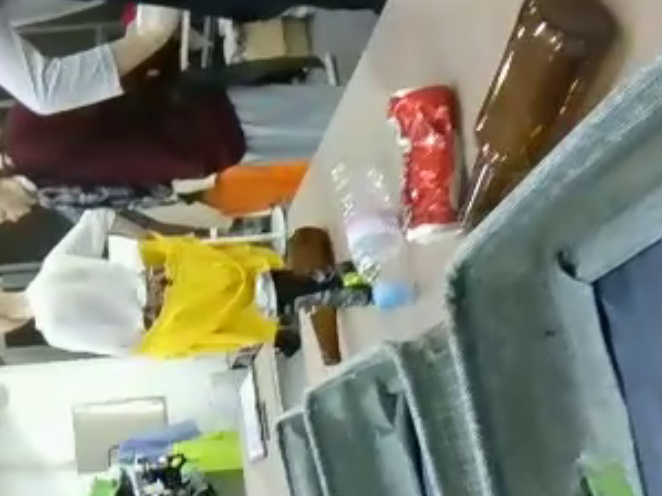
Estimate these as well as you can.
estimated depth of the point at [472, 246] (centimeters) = 43.4
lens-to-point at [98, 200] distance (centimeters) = 245.0
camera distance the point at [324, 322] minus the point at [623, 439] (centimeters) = 60.9
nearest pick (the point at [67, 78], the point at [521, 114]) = point at [521, 114]
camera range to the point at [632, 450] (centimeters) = 42.6
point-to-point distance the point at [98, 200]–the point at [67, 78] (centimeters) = 128.9
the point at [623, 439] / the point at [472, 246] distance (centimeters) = 14.4
